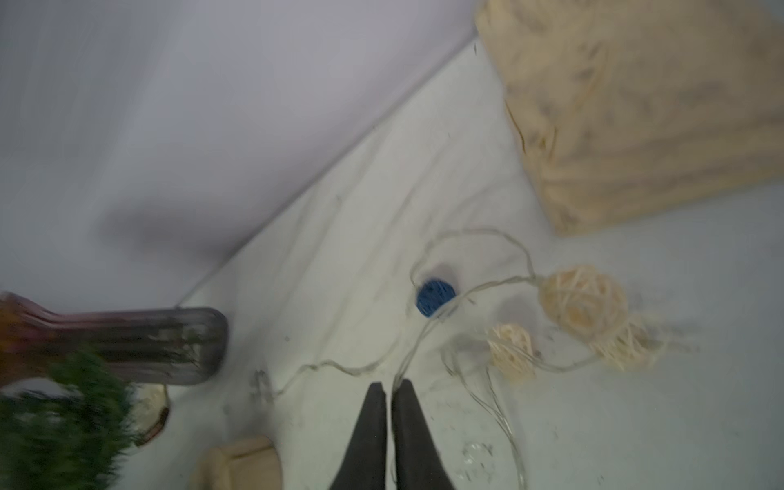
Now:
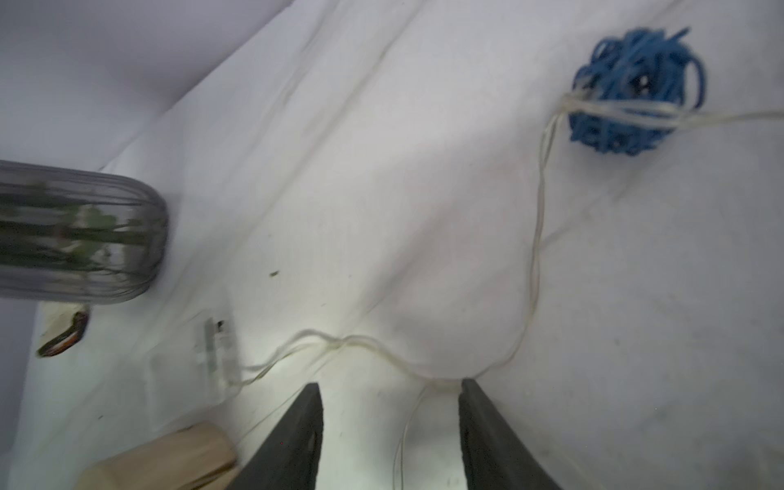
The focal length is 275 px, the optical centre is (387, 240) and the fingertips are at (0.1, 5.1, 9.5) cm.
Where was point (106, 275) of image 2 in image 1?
[194, 366]
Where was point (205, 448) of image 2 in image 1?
[257, 438]
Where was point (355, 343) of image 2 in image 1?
[325, 364]
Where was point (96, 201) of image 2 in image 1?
[190, 323]
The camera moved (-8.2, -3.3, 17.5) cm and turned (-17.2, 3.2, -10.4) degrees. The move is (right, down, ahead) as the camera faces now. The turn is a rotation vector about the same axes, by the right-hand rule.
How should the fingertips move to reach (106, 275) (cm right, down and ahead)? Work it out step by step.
Match in image 1: (194, 366)
Lens distortion: small
With the camera's turn undone = (194, 366) rotated by (17.2, -3.2, 10.4) degrees = (173, 243)
Parallax in x = 173 - 106 = 67 px
Pixels from centre = 173 - 387 = -214 px
Depth = (focal length × move right - pixels from centre × move ahead) / parallax = (275 × (-8.2) - (-214) × 17.5) / 67 = (-2255 - (-3745)) / 67 = 1490 / 67 = 22.2 cm
Right of the camera ≈ -22.8 cm
Down from the camera ≈ 2.7 cm
Offset = (right, down, depth) - fingertips = (-22.8, 2.7, 22.2) - (0.1, 5.1, 9.5) = (-22.9, -2.4, 12.7) cm
Is that point where the fingertips would close? no
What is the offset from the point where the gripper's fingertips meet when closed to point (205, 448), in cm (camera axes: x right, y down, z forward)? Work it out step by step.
Match in image 1: (257, 438)
Lens distortion: small
With the camera's turn undone = (257, 438) rotated by (17.2, -3.2, 10.4) degrees = (234, 313)
Parallax in y = 313 - 448 = -135 px
Pixels from centre = 313 - 240 = 73 px
Depth = (focal length × move down - pixels from centre × move ahead) / parallax = (275 × (-3.3) - 73 × 17.5) / (-135) = (-907.5 - 1277.5) / (-135) = -2185 / (-135) = 16.2 cm
Right of the camera ≈ -10.8 cm
Down from the camera ≈ 11.5 cm
Offset = (right, down, depth) - fingertips = (-10.8, 11.5, 16.2) - (0.1, 5.1, 9.5) = (-10.9, 6.4, 6.7) cm
Is that point where the fingertips would close? no
